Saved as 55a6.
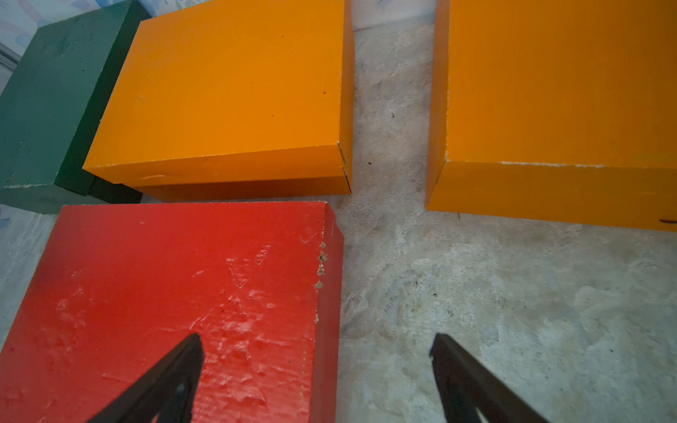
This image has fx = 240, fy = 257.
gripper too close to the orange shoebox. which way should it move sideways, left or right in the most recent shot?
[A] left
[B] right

B

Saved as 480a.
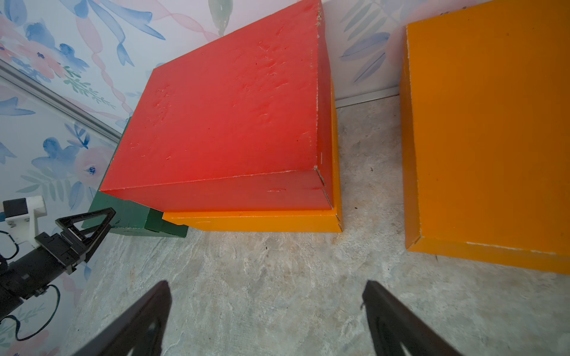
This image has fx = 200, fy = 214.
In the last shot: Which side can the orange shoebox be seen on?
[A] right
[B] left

A

